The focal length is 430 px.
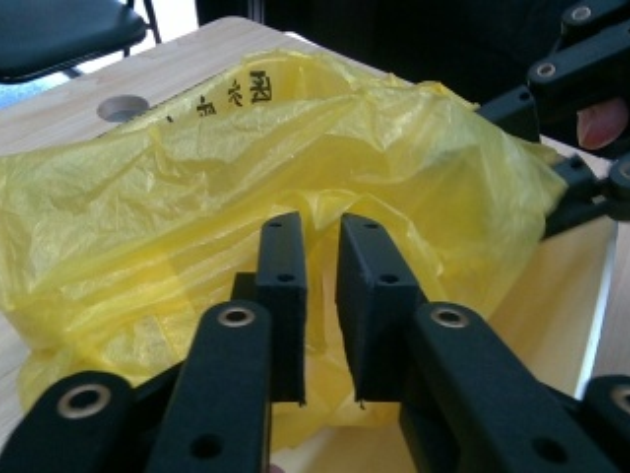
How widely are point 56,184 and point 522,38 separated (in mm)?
1219

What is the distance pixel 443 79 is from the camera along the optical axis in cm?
128.2

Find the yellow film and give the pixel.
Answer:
[158, 227]

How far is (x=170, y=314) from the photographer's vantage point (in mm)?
121

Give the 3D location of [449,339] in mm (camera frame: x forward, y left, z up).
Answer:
(69, -21, -16)

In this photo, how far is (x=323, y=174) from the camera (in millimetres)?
131

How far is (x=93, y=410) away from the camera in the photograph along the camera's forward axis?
0.05 meters

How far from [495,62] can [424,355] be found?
4.169ft

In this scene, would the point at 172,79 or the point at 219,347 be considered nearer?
the point at 219,347

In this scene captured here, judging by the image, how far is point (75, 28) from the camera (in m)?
0.86

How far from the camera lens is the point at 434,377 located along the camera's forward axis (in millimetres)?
64

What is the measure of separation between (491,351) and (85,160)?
12.2 cm

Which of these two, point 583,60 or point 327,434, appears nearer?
point 583,60

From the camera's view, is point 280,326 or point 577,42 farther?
point 577,42

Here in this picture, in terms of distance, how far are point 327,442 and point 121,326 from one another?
146 millimetres

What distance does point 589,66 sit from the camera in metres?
0.14

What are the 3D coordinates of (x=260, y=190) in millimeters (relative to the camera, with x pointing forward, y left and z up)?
(125, 16, 14)

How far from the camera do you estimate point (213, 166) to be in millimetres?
130
